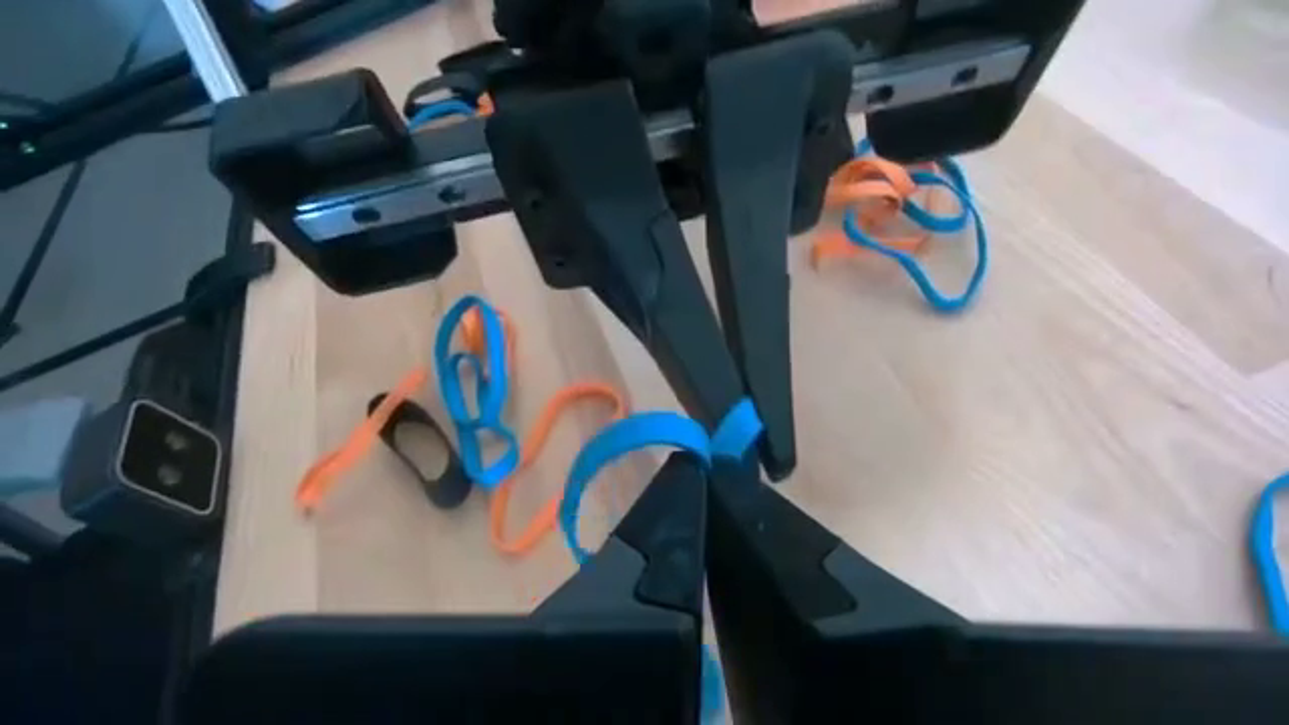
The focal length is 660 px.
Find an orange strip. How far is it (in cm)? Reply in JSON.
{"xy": [343, 460], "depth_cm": 26.3}
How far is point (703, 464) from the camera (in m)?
0.10
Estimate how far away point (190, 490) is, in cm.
26.9
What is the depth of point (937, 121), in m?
0.17
